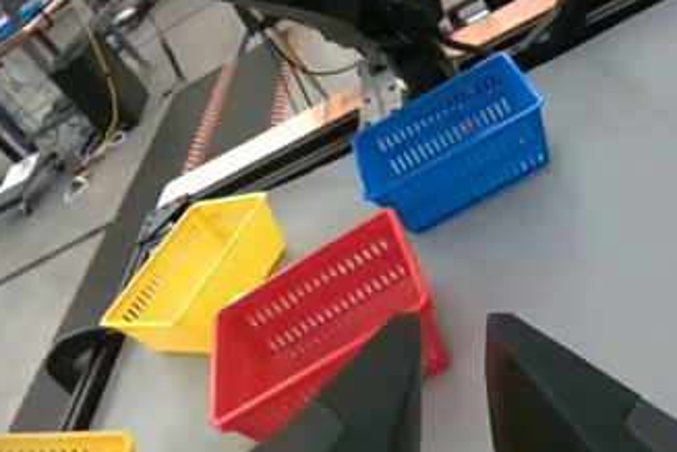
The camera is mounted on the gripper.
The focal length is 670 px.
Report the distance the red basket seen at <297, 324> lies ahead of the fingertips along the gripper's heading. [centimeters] It's 37.3 cm.
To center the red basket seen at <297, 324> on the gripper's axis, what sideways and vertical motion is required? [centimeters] It's 8.7 cm left and 19.9 cm down.
